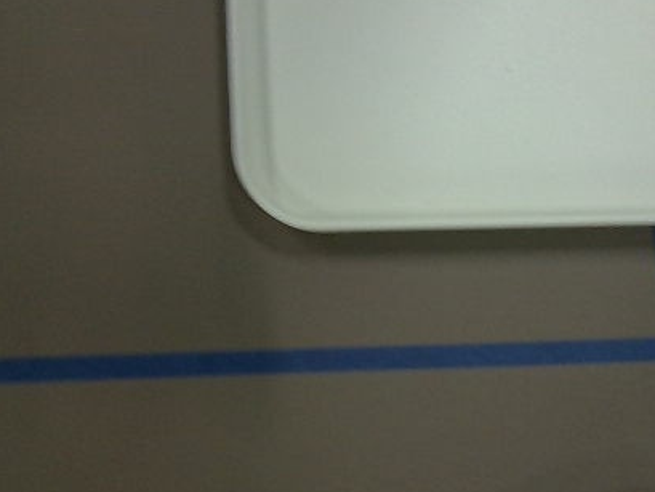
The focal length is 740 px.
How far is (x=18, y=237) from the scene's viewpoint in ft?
1.160

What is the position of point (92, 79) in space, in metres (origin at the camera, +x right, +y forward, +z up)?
(-0.114, 0.375, 0.081)

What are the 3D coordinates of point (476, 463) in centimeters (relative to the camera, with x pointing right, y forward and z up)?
(6.5, 31.8, -9.5)

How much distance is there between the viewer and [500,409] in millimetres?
324

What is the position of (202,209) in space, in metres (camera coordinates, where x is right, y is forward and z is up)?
(-0.059, 0.355, 0.017)

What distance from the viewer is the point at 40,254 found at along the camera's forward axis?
0.351 metres

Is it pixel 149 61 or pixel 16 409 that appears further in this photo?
pixel 149 61

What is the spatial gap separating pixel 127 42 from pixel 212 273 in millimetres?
126

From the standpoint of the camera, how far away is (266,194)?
355 mm

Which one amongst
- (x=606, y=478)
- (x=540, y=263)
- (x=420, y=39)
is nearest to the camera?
(x=606, y=478)

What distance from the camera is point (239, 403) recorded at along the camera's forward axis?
1.082 ft

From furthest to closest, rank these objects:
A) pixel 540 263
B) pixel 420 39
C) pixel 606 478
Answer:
pixel 420 39, pixel 540 263, pixel 606 478

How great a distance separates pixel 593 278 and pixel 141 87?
0.233m

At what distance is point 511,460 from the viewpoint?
1.043 feet

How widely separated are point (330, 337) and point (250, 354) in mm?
37

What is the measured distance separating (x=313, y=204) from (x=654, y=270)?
0.160 metres

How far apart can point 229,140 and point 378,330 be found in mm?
117

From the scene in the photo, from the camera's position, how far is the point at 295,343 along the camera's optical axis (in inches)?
13.23

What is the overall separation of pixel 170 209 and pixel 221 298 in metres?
0.050

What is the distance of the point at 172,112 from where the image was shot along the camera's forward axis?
36.9 centimetres

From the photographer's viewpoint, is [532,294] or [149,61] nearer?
[532,294]

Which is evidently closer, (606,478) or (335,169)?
(606,478)

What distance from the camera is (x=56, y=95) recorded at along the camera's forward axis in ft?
1.222
